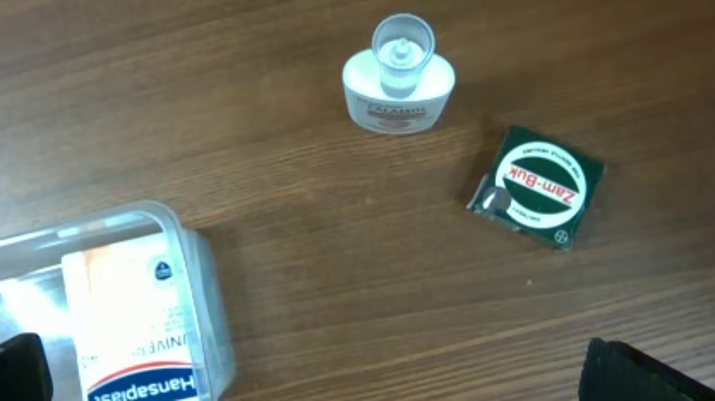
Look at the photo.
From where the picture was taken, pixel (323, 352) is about 38.5 cm away.
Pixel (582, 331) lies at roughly 38.1 cm from the camera.
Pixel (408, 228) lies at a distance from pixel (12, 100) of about 32.0 cm.
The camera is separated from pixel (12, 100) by 41.4 cm.
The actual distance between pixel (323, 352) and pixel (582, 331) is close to 17.2 cm.
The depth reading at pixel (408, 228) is 39.3 cm.
